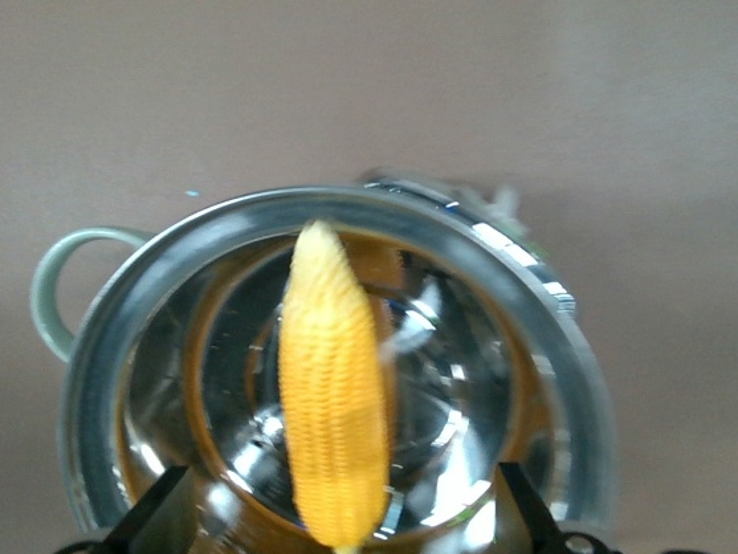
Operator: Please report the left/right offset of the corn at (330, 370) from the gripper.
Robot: 1.2 centimeters to the left.
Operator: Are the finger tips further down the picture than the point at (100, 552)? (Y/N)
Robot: N.
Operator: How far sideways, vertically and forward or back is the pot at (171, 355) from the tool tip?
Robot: 9.4 centimeters to the left, 1.3 centimeters up, 9.7 centimeters forward.
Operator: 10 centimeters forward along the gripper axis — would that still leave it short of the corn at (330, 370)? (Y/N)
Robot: N.
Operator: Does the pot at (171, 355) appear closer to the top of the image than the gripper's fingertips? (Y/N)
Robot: Y.
